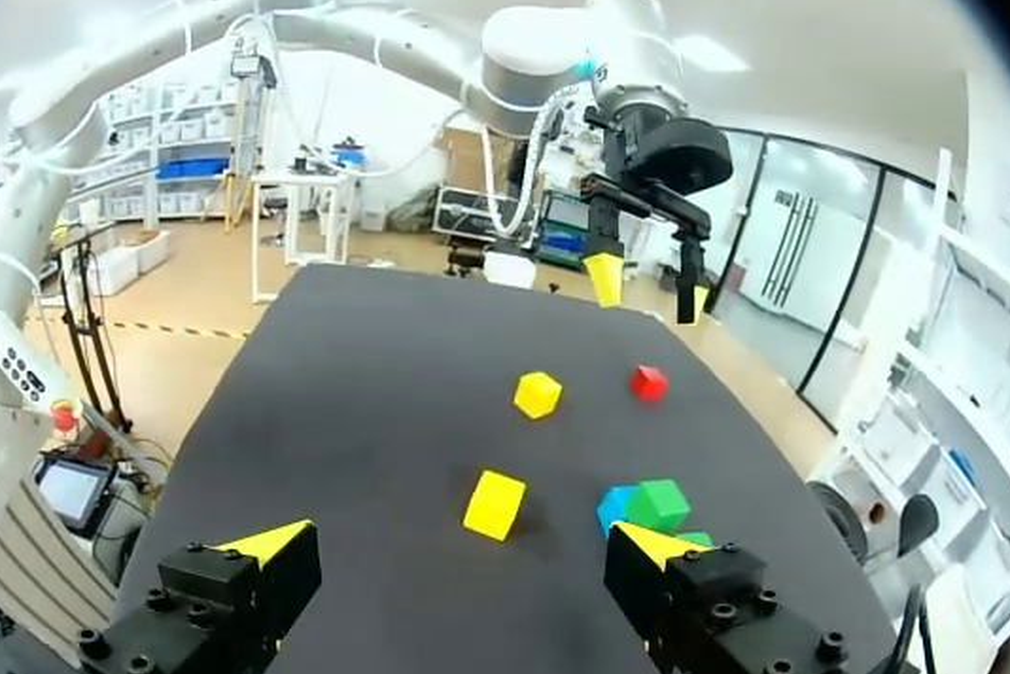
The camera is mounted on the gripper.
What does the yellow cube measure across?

approx. 3.0 cm

